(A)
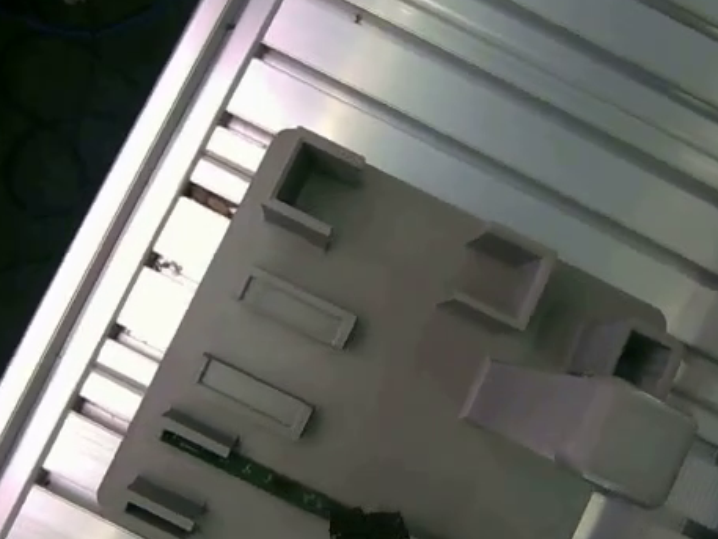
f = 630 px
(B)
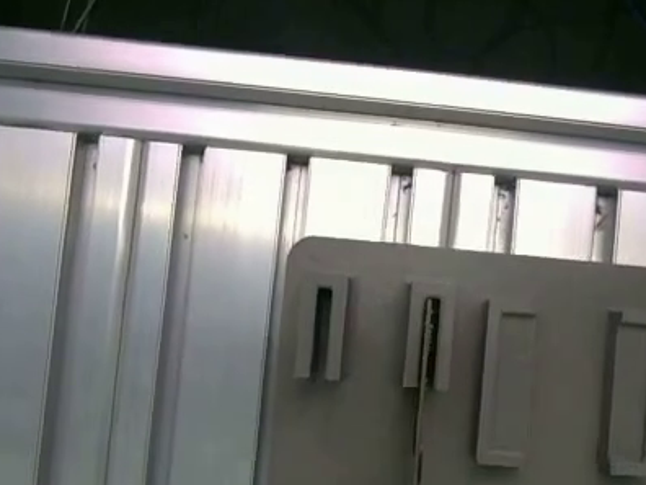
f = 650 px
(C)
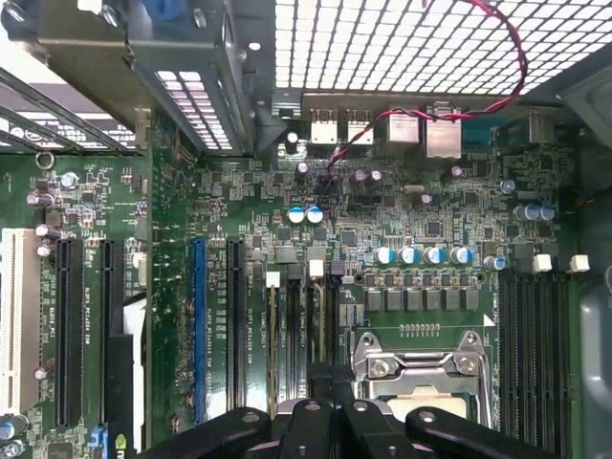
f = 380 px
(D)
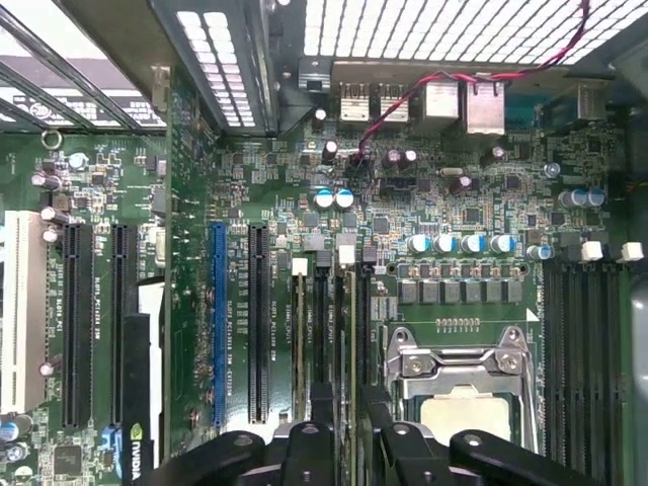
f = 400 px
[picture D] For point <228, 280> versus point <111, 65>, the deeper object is point <228, 280>.
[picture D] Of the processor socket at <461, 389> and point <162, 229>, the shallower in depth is point <162, 229>.
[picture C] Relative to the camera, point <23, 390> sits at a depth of 17.4 centimetres.
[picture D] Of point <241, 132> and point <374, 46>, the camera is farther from point <241, 132>.
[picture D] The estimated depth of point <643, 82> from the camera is 15.1 centimetres.
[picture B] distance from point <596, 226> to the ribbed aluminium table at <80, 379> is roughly 20.4 centimetres
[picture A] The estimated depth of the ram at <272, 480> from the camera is 28.3 centimetres.
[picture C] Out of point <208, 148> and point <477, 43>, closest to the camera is point <477, 43>.
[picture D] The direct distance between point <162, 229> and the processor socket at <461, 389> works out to 15.0 centimetres.
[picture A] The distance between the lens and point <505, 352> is 30.7 centimetres.
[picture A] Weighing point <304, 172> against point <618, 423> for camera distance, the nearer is point <618, 423>.
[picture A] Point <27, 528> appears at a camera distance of 28.8 centimetres.
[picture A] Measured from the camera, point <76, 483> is 29.3 centimetres away.
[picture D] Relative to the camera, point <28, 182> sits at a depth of 18.3 centimetres.
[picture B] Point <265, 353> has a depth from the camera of 24.4 centimetres.
